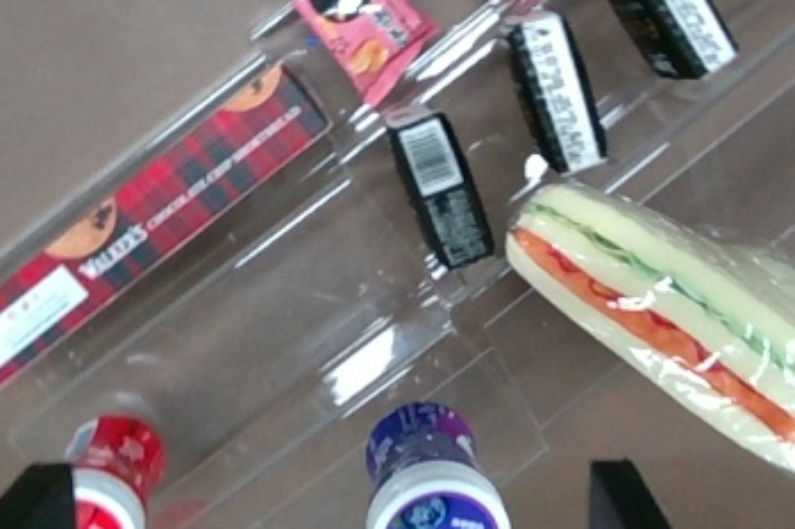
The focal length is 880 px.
Query: From the jaws, how far left or right is the red-capped cup located at column 110, row 500?
Result: 11.7 cm left.
Query: What's the approach-axis offset to the red-capped cup located at column 110, row 500 from the fingertips?
Result: 21.5 cm.
Query: how far forward must the claw go to be level with the blue-capped cup located at column 437, row 523
Result: 16.2 cm.
Query: Do we move right or left to line up with the blue-capped cup located at column 437, row 523?
Result: Right.
